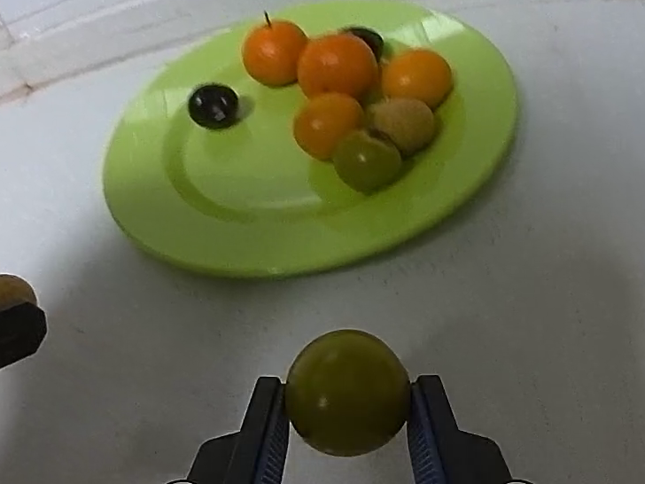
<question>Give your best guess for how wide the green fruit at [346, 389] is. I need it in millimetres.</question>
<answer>Something like 27 millimetres.</answer>
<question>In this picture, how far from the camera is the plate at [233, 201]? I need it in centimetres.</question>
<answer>Approximately 25.1 centimetres.</answer>
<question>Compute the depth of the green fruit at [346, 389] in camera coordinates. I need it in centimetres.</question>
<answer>Depth: 10.7 centimetres.</answer>
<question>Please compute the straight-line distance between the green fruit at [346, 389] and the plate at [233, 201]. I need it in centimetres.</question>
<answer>~16.1 centimetres</answer>
